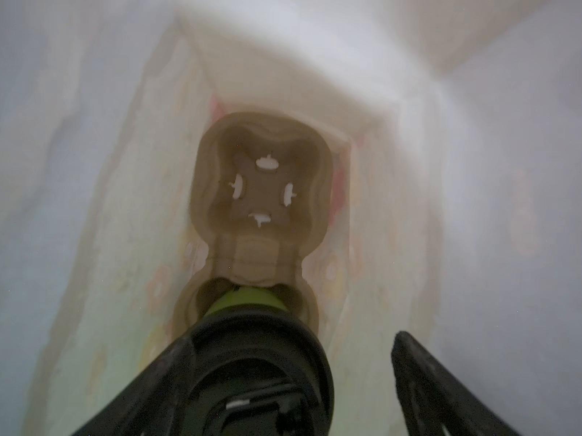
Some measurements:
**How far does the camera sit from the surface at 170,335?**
0.241 meters

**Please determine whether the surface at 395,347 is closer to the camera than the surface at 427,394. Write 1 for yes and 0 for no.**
0

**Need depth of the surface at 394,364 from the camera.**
0.098 meters

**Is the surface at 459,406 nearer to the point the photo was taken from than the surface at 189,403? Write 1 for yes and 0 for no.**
1

